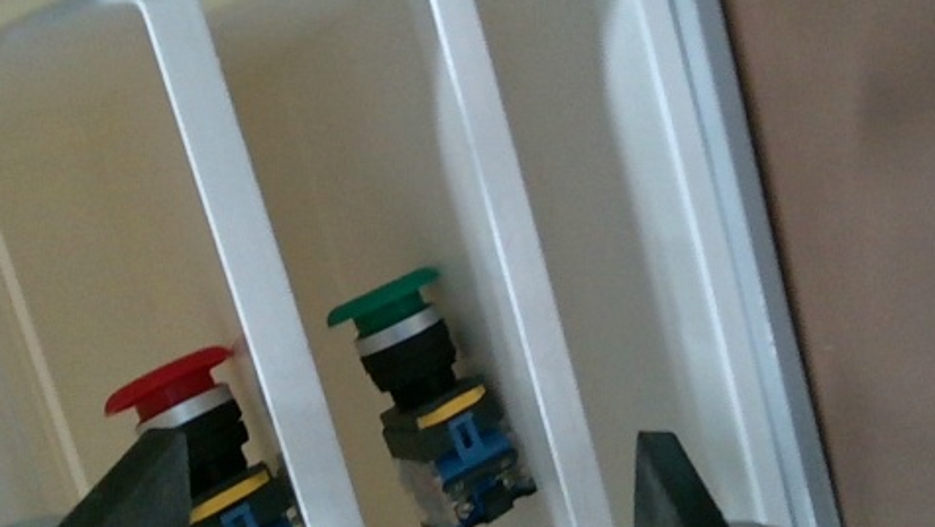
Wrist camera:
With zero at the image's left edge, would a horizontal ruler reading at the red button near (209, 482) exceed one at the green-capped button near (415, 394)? no
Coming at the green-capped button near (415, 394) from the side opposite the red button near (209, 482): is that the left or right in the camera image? right
